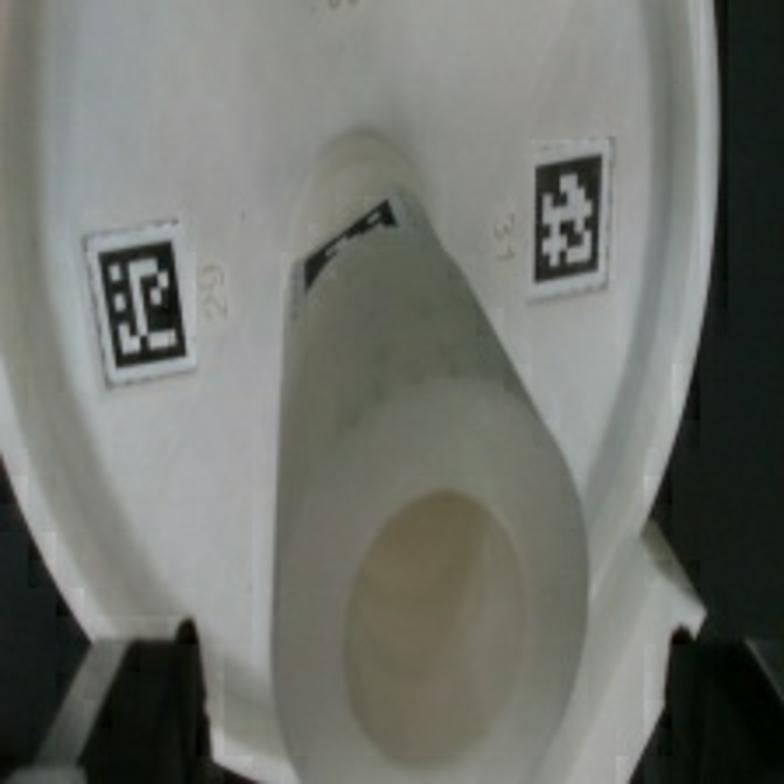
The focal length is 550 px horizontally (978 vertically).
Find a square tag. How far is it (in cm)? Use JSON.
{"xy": [134, 274], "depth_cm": 15.8}
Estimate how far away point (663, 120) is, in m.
0.17
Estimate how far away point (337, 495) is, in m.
0.07
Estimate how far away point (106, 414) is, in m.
0.17
